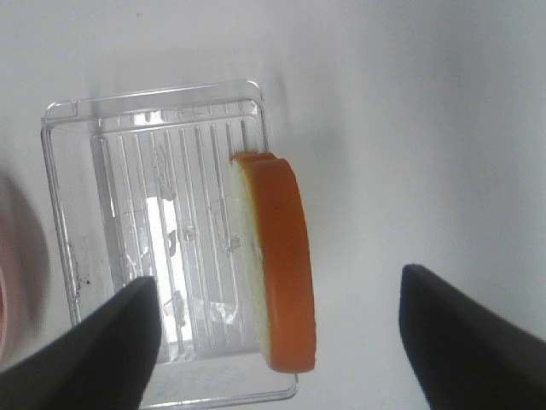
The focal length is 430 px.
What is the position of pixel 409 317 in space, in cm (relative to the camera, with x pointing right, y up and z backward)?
(3.6, -3.4, -11.3)

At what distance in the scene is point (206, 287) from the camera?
1.012 ft

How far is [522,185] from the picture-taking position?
0.302m

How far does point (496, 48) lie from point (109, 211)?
0.292 meters

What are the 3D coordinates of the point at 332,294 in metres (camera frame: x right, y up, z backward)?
(0.043, -0.076, -0.309)

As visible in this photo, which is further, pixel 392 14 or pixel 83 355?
pixel 392 14

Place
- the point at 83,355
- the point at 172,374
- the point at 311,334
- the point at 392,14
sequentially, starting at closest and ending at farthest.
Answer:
1. the point at 83,355
2. the point at 311,334
3. the point at 392,14
4. the point at 172,374

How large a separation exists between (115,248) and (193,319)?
0.248ft

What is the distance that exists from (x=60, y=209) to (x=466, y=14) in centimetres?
31.4

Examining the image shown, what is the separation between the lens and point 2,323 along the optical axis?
0.291m

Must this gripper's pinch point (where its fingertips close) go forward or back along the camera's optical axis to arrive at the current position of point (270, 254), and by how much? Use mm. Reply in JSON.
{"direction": "forward", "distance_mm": 43}

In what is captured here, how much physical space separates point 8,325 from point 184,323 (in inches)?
4.48

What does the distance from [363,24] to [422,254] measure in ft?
0.545

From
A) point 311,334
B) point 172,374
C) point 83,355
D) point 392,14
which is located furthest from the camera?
point 172,374

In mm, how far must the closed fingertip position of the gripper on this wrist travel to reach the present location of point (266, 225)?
51

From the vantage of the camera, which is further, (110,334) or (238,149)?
(238,149)

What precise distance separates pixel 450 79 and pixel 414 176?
7.0 cm

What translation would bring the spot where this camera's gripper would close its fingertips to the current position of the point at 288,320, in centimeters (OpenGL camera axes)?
(0.1, -1.2, -5.0)

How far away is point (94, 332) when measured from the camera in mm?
87

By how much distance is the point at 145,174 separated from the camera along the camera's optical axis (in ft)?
0.992

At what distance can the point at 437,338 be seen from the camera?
98mm

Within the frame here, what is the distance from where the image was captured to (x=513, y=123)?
0.299 meters

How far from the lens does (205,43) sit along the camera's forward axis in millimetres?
296

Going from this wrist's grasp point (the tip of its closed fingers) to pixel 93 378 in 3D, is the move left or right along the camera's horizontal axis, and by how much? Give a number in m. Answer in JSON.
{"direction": "left", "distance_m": 0.038}

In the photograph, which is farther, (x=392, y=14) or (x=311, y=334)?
(x=392, y=14)

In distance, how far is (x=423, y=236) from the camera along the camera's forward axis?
12.02 inches

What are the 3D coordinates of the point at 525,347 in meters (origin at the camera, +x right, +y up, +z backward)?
(0.045, -0.028, -0.077)
